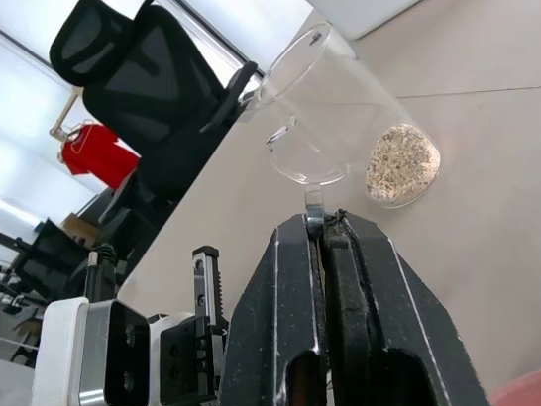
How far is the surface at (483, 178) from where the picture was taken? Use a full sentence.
From the lens, the surface at (483, 178) is about 23.7 centimeters away.

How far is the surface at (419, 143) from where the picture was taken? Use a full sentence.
From the lens, the surface at (419, 143) is about 26.4 centimeters away.

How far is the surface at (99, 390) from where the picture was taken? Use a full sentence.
From the lens, the surface at (99, 390) is about 13.1 centimeters away.

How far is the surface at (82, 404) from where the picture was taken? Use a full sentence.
From the lens, the surface at (82, 404) is about 13.0 centimeters away.

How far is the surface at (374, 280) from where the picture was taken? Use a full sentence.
From the lens, the surface at (374, 280) is about 6.5 centimeters away.

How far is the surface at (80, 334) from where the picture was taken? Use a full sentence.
From the lens, the surface at (80, 334) is about 14.3 centimeters away.

